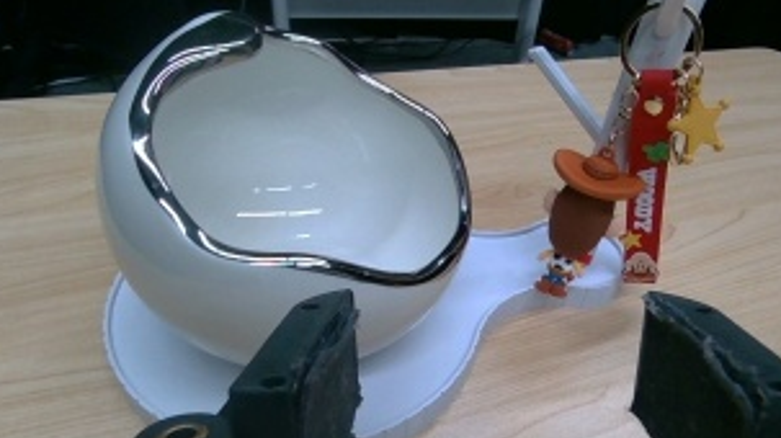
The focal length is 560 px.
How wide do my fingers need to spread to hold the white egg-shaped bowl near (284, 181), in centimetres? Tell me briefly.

The real-world width of the white egg-shaped bowl near (284, 181) is close to 11.9 centimetres.

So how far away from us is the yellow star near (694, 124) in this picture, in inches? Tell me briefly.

The camera is separated from the yellow star near (694, 124) by 8.8 inches.

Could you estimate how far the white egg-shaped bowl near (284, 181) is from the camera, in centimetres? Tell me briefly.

The distance between the lens and the white egg-shaped bowl near (284, 181) is 25.3 centimetres.

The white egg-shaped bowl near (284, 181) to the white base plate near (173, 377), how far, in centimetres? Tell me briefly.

Straight-line distance, the white egg-shaped bowl near (284, 181) to the white base plate near (173, 377): 9.7 centimetres.

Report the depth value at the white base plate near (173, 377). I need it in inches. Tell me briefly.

The range from the camera to the white base plate near (173, 377) is 8.7 inches.

